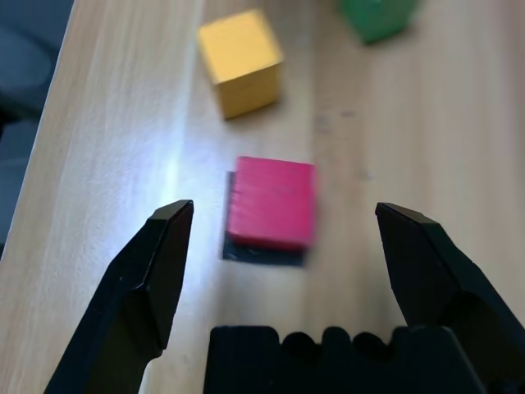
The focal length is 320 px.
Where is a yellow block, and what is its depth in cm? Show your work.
Location: (239, 47)
Endpoints: (229, 17), (260, 106)
Span in pixels = √((260 − 229)² + (106 − 17)²) = 94 px
Real span ≈ 5.4 cm
Distance from the camera = focal length × real span ÷ span in pixels = 320 × 5.4 ÷ 94 = 18.4 cm
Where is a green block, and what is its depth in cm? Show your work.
Location: (376, 20)
Endpoints: (350, 21), (409, 21)
Span in pixels = 409 − 350 = 59 px
Real span ≈ 4.1 cm
Distance from the camera = focal length × real span ÷ span in pixels = 320 × 4.1 ÷ 59 = 22.2 cm
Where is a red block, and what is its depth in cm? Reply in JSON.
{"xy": [272, 203], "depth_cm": 15.5}
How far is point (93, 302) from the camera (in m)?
0.073
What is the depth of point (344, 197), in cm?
19.6
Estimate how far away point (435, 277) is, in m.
0.088
